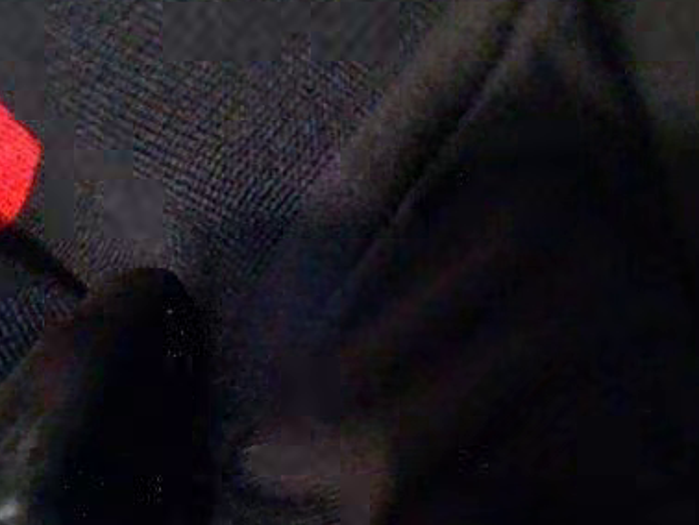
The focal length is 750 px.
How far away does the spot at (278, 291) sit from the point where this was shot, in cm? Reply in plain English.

The z-distance from the camera to the spot at (278, 291) is 8.5 centimeters.

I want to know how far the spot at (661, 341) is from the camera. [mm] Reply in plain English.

Measured from the camera, the spot at (661, 341) is 90 millimeters away.

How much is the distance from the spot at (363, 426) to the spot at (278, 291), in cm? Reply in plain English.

Measured point to point, the spot at (363, 426) and the spot at (278, 291) are 1.8 centimeters apart.

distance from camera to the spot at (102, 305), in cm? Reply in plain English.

The spot at (102, 305) sits 7.8 centimeters from the camera.

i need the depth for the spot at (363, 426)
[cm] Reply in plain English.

The z-distance from the camera to the spot at (363, 426) is 8.5 centimeters.

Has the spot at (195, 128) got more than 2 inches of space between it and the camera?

yes

